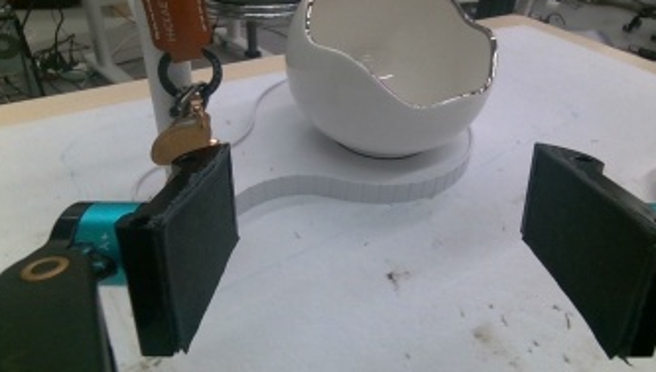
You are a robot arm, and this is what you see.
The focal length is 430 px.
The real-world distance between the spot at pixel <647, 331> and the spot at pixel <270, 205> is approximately 0.213 meters.
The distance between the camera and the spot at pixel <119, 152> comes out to 0.295 meters.
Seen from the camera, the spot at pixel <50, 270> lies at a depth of 0.064 meters.
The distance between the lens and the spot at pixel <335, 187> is 0.271 meters.
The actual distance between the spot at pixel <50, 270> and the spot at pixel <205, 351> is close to 0.138 meters.
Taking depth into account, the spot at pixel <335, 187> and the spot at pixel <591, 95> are 0.334 meters apart.
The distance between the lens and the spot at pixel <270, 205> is 0.264 meters.
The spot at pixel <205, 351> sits 0.188 meters from the camera.
